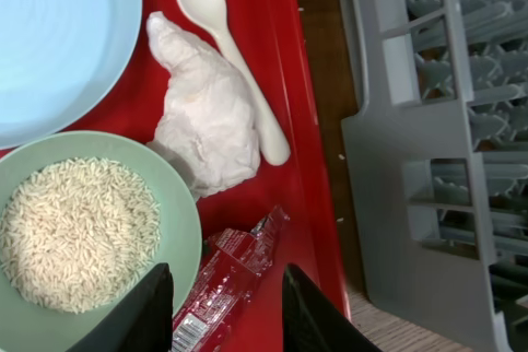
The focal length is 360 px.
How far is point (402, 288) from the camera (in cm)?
26.4
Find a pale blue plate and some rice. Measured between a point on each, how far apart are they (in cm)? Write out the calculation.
Pale blue plate: pixel (9, 31), depth ≈ 21.0 cm
Rice: pixel (78, 230), depth ≈ 20.5 cm
Offset across the image ≈ 12.5 cm
Depth offset = 21.0 − 20.5 = 0.5 cm
Distance = √(offset across the image² + depth offset²) = √(12.5² + 0.5²) = 12.5 cm
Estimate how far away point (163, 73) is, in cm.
24.1
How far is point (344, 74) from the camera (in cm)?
29.5
